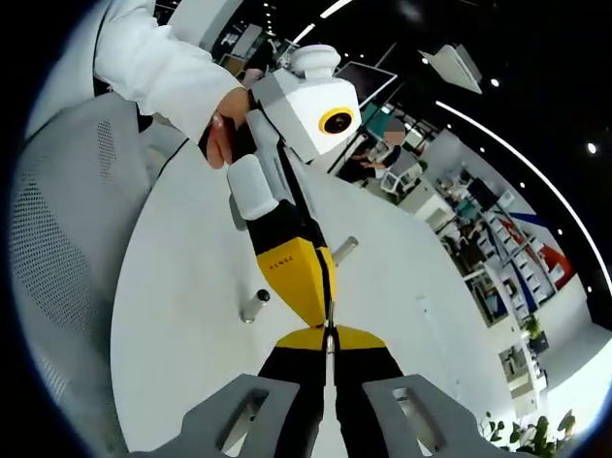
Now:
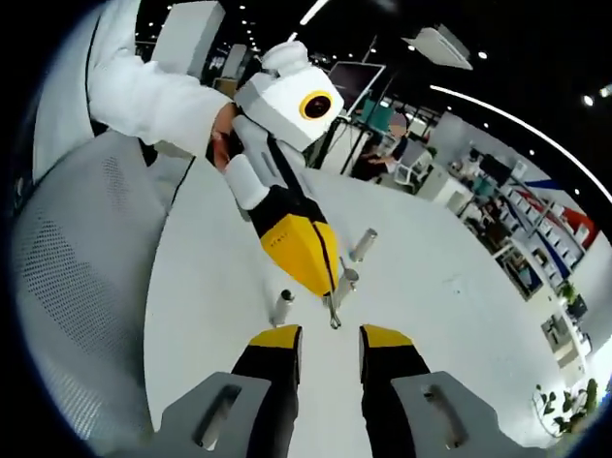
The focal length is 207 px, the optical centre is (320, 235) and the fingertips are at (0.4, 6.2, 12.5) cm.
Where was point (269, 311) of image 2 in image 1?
[240, 306]
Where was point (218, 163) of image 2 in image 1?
[210, 152]
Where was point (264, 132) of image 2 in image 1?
[276, 134]
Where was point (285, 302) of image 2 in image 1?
[260, 302]
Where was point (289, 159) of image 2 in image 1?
[295, 170]
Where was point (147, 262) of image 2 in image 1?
[125, 234]
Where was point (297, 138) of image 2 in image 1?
[306, 150]
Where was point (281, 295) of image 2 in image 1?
[257, 294]
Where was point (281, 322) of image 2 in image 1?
[251, 319]
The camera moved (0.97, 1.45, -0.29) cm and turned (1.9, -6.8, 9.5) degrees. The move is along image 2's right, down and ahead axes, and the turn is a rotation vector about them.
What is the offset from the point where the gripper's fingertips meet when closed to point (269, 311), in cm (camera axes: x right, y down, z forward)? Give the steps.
Match in image 1: (240, 306)
Lens distortion: too large to triangulate
Depth by eye ~ 23.3 cm
Right of the camera ~ -6.1 cm
Down from the camera ~ 9.1 cm
From the fingertips = (right, down, depth) - fingertips = (-6.1, 9.1, 23.3) - (0.4, 6.2, 12.5) = (-6.5, 2.9, 10.8) cm
Between the fingers? no
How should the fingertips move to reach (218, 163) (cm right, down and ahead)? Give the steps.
Match in image 1: (210, 152)
Lens distortion: significant, but it mostly cancels in the depth
Corrected for the turn = (210, 152) rotated by (-1.9, 6.8, -9.5) degrees = (230, 180)
Parallax in y = 180 - 163 = 17 px
Pixels from centre = 180 - 235 = -55 px
Depth = (focal length * move down - pixels from centre * move ahead) / parallax = (207 * 1.45 - (-55) * (-0.29)) / 17 = (300.15 - 15.95) / 17 = 284.2 / 17 = 16.7 cm
Right of the camera ~ -9.4 cm
Down from the camera ~ -6.8 cm
From the fingertips = (right, down, depth) - fingertips = (-9.4, -6.8, 16.7) - (0.4, 6.2, 12.5) = (-9.8, -13.0, 4.2) cm
Between the fingers? no
